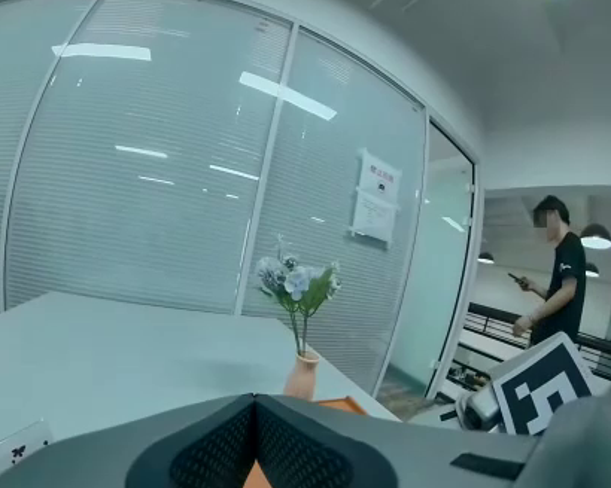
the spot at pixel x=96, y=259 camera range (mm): 659
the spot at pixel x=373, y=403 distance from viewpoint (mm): 468
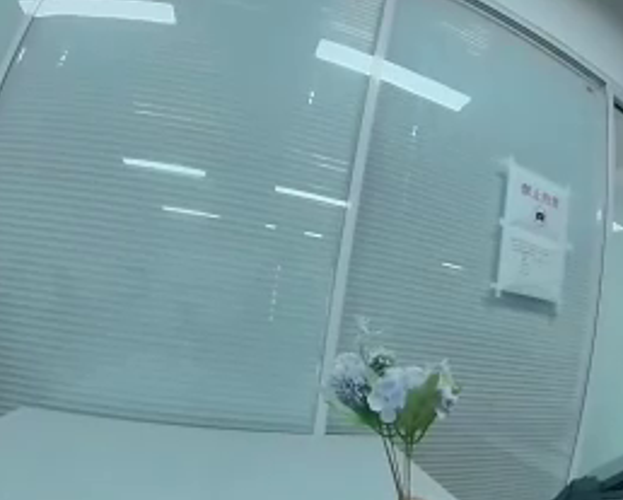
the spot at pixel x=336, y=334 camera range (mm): 996
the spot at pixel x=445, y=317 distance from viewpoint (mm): 1078
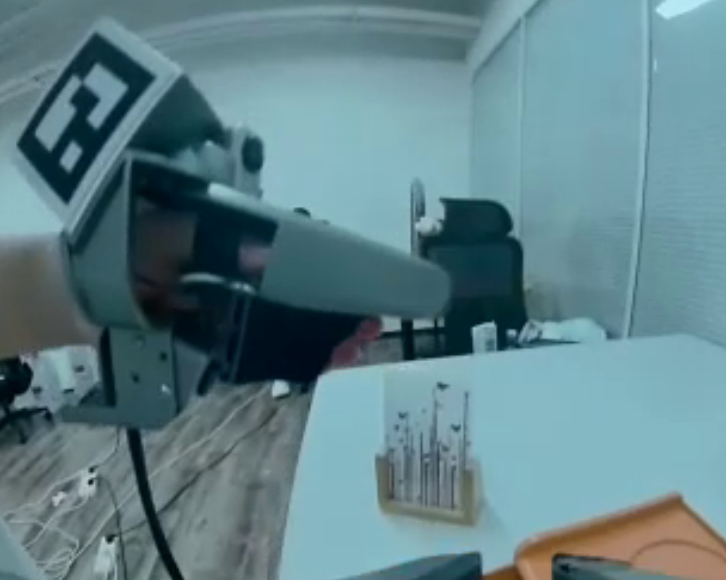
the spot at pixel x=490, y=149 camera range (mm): 2603
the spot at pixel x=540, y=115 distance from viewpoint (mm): 1775
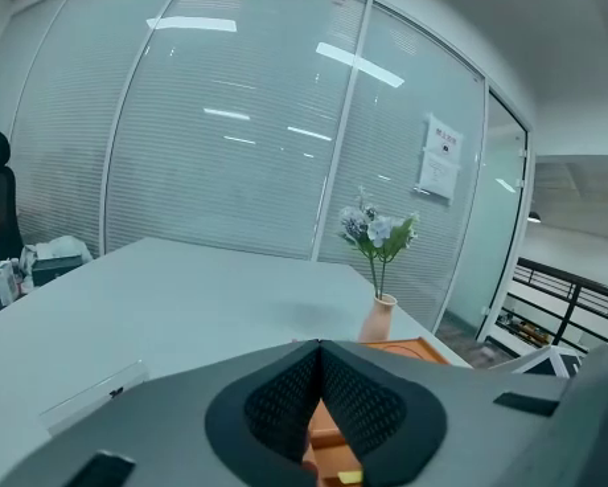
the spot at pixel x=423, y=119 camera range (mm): 946
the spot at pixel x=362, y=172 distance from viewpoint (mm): 966
